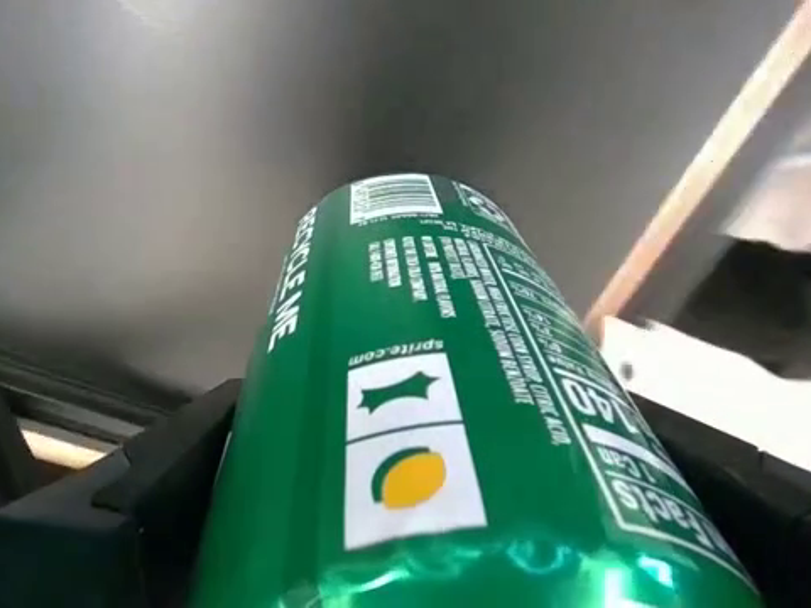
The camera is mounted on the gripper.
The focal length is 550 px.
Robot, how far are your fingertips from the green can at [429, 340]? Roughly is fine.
The green can at [429, 340] is located 4 cm from the end effector's fingertips.
